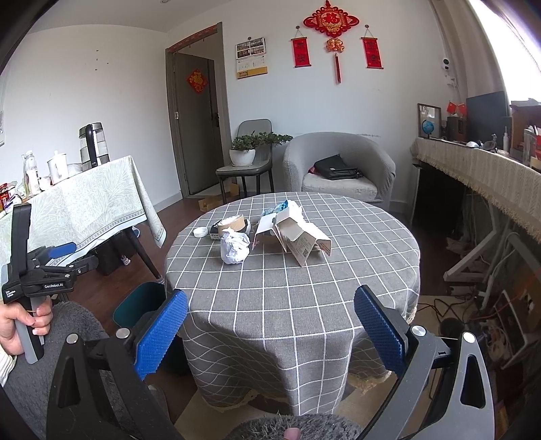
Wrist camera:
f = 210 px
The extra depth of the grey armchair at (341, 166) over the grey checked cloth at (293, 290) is 1.159 m.
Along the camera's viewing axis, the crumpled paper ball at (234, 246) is 0.296 m out.
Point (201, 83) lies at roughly 2.287 m from the camera.
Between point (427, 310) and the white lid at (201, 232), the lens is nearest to the white lid at (201, 232).
